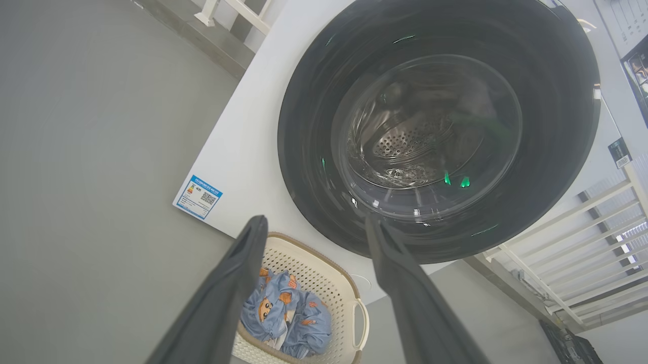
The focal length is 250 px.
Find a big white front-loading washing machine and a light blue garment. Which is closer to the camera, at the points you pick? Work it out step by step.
Big white front-loading washing machine: pixel (428, 112), depth ≈ 42.1 cm
Light blue garment: pixel (307, 342), depth ≈ 48.8 cm
Compare the depths: 42.1 < 48.8
Closer: big white front-loading washing machine
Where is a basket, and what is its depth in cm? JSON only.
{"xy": [325, 279], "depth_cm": 59.5}
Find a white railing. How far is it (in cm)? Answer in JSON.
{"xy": [554, 279], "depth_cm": 165.5}
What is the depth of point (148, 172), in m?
0.554
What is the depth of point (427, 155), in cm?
47.5
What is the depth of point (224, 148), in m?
0.436
